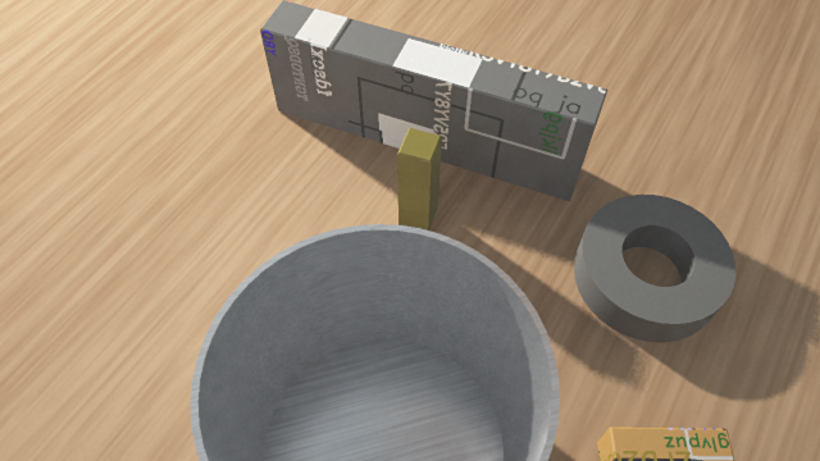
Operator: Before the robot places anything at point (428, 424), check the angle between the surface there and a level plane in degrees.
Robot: 0
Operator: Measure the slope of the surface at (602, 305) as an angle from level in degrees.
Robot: 90
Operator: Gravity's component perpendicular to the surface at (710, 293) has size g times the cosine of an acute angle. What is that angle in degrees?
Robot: 0
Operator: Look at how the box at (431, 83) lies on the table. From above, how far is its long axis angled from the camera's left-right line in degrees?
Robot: 22
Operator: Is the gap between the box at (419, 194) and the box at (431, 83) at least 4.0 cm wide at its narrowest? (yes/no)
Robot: no
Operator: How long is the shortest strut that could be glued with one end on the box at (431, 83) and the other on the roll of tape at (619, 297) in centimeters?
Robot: 1.8
